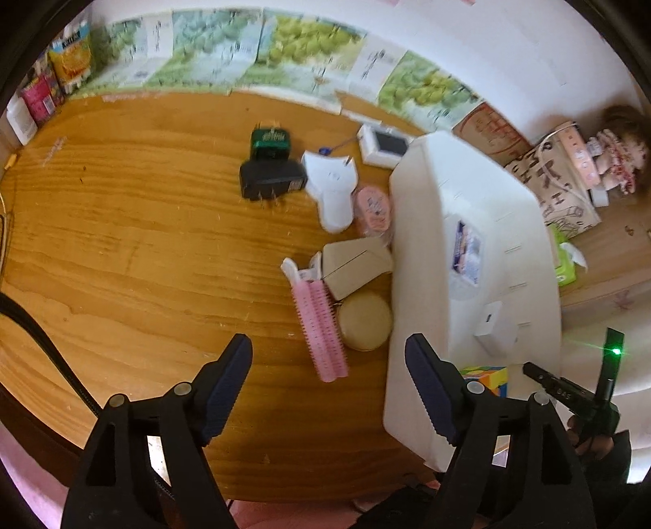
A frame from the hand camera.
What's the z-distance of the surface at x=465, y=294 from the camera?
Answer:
The surface at x=465, y=294 sits about 27.9 centimeters away.
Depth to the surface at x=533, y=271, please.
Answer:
It's 27.3 centimeters away.
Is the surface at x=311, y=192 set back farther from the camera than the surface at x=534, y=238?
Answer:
no
